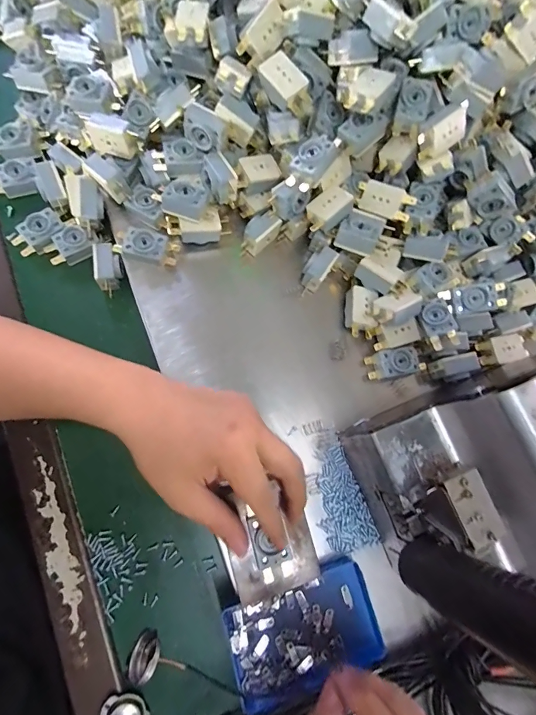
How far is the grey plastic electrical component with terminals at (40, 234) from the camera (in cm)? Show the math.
Endpoints: (14, 245), (53, 210)
Real span ≈ 5.1 cm
Apparent span = √((53 - 14)² + (245 - 210)²) = 52 px
Focal length ≈ 360 px
Depth = focal length · real span / apparent span = 360 · 5.1 / 52 = 35.3 cm
